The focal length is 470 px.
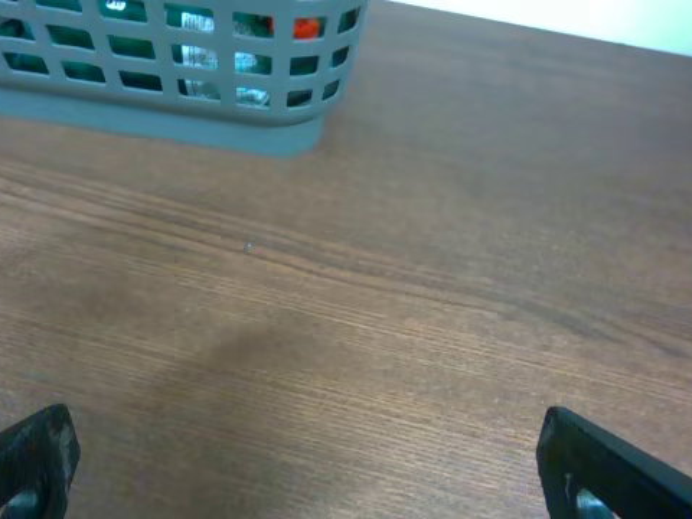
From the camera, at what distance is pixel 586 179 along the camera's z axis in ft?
1.209

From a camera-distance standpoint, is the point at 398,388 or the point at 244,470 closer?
the point at 244,470

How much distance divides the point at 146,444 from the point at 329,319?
0.107 meters

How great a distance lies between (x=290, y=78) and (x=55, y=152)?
0.172 metres

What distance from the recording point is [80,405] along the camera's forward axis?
20.2 cm

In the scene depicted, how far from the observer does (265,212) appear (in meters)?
0.295

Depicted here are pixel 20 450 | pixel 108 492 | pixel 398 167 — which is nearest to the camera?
pixel 20 450

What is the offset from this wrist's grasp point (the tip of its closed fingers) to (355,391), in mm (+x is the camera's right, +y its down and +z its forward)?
(12, 30, 134)

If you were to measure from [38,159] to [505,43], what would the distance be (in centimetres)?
45.6

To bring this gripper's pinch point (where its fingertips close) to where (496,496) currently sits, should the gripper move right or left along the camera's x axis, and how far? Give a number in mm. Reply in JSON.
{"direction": "right", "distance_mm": 73}

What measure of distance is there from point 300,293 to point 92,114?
0.199 metres

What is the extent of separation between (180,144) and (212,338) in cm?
16.0

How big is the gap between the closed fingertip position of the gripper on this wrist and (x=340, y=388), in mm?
137

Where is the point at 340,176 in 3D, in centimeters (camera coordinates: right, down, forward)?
(-0.4, -5.8, 32.9)

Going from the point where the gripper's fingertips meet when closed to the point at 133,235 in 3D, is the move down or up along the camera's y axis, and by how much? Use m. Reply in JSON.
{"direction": "up", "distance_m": 0.049}

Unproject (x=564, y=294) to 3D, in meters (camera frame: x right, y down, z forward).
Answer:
(0.130, 0.021, 0.289)

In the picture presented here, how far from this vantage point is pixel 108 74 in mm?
271

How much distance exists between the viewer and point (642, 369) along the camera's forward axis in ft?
0.864

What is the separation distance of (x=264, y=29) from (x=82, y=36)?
10.6cm

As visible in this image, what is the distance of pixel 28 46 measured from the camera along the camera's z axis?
0.845 ft

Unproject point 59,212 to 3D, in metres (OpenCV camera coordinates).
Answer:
(-0.174, -0.029, 0.271)

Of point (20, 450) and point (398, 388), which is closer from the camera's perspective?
point (20, 450)

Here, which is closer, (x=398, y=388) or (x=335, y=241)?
(x=398, y=388)

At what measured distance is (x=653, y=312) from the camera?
0.958 ft

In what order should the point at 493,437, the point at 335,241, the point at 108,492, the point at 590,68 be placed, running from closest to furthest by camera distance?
the point at 108,492 < the point at 493,437 < the point at 335,241 < the point at 590,68

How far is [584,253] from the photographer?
315 millimetres

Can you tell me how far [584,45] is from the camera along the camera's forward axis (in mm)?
530
